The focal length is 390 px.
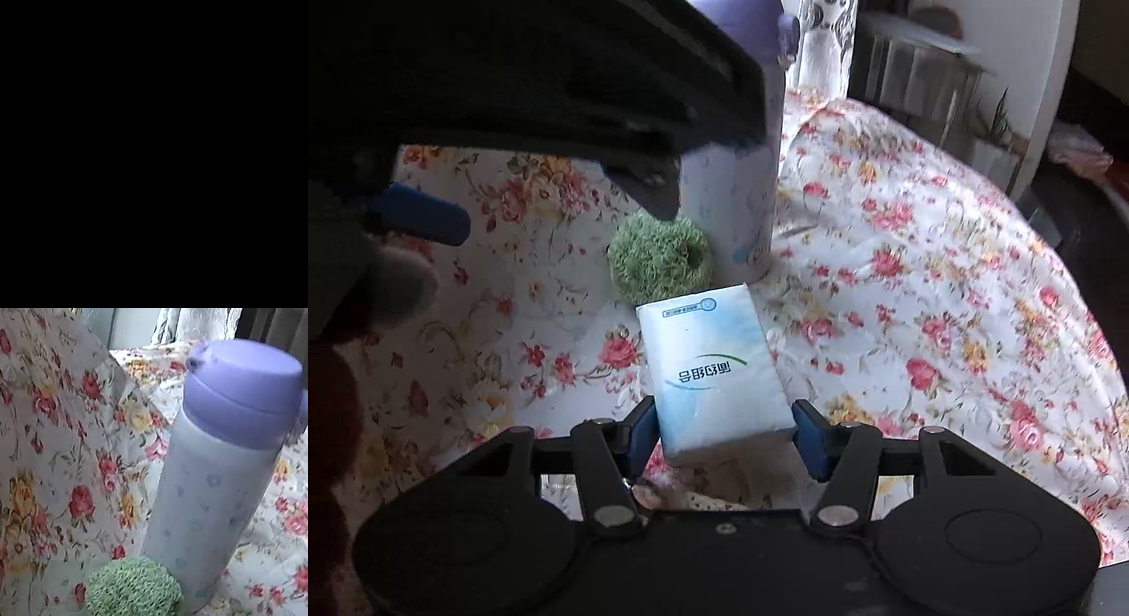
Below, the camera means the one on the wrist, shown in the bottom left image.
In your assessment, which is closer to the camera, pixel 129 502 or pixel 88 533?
pixel 88 533

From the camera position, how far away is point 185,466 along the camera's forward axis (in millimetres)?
200

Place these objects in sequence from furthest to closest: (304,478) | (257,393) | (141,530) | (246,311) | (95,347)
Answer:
(246,311), (304,478), (95,347), (141,530), (257,393)

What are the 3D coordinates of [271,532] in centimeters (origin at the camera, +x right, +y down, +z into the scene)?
(10.8, 6.0, 33.4)

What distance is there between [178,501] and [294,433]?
73 mm

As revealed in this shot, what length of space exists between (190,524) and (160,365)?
12.82 inches

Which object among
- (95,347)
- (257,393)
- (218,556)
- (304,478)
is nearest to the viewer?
(257,393)

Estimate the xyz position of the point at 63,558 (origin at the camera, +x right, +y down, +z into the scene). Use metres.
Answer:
(-0.054, 0.058, 0.224)

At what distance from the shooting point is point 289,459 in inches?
17.12

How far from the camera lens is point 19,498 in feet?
0.645

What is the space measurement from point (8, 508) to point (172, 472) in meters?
0.089

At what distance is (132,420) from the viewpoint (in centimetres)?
33.9

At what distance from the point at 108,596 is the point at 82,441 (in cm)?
11.7

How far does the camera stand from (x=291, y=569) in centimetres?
30.9

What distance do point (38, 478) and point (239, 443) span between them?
115 millimetres

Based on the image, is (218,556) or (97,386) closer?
(218,556)

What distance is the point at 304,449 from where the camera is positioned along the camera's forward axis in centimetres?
50.5

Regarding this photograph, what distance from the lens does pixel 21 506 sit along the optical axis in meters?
0.198

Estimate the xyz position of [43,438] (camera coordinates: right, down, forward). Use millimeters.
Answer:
(-66, -15, 226)

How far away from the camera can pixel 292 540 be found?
12.58 inches

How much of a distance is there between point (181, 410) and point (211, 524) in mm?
64

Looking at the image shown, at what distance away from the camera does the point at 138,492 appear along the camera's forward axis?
31.4cm

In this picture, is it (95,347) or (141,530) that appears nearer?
(141,530)
